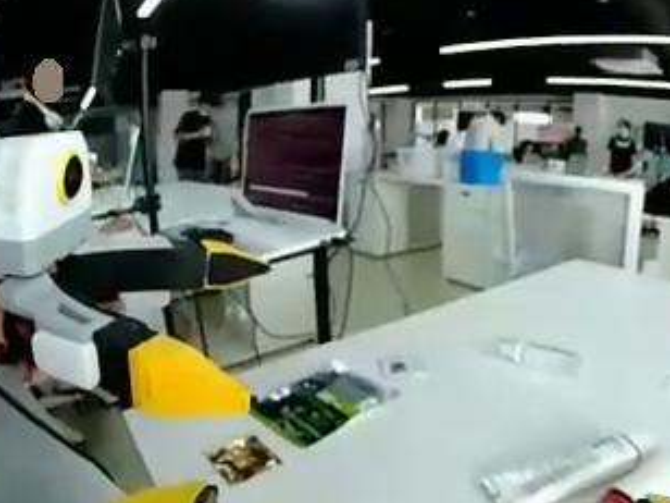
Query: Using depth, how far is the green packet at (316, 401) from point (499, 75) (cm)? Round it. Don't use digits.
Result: five hundred seventy-seven centimetres
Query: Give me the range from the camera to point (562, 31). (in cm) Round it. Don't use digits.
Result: four hundred thirty-eight centimetres
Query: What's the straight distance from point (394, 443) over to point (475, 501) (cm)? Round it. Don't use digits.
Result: twelve centimetres
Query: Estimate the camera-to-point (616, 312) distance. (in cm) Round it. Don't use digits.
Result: seventy-five centimetres
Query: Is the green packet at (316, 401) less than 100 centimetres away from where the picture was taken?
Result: yep
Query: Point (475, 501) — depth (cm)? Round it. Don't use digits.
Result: thirty-five centimetres
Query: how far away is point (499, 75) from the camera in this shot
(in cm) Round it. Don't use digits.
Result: five hundred thirty-two centimetres
